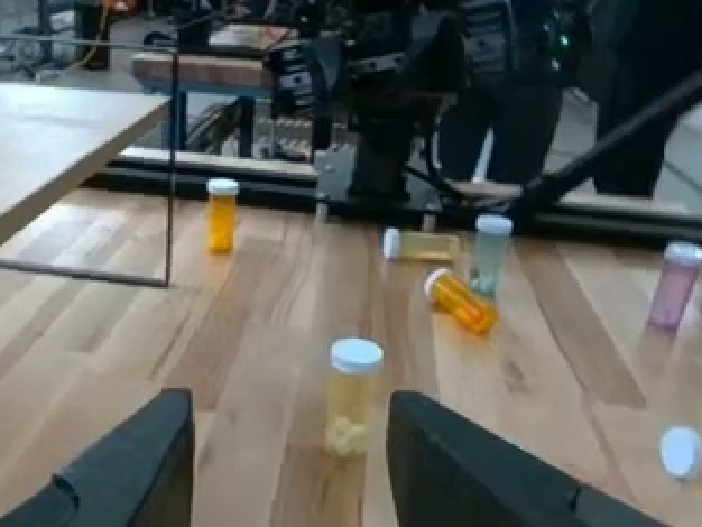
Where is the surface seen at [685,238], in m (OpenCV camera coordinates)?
(0.319, -0.023, 0.762)

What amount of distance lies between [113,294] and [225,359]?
0.402 feet

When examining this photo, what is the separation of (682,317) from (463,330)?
18.1cm

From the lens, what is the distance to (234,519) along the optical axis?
0.33 meters

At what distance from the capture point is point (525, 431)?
0.43 m

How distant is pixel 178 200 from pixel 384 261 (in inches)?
9.23

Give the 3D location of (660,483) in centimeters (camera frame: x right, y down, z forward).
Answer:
(16.1, 11.7, 40.6)

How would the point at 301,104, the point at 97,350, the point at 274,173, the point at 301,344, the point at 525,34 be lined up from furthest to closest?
1. the point at 274,173
2. the point at 301,104
3. the point at 525,34
4. the point at 301,344
5. the point at 97,350

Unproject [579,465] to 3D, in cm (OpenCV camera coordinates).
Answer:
(12.2, 11.0, 41.2)

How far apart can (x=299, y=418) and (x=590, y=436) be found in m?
0.17

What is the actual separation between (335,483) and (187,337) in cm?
16.6

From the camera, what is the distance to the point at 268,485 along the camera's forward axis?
14.04 inches

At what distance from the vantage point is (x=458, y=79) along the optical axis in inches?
22.52

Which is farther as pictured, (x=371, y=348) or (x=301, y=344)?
(x=301, y=344)

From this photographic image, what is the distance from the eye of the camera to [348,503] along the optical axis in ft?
1.16

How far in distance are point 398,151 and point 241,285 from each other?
0.818 feet

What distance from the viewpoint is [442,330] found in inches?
21.35

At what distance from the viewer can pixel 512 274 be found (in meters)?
0.66

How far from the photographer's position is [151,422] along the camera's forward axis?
0.287ft

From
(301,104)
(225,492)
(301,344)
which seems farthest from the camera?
(301,104)

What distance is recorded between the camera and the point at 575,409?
1.522ft

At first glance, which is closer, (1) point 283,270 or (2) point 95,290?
(2) point 95,290

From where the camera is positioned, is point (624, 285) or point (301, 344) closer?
point (301, 344)
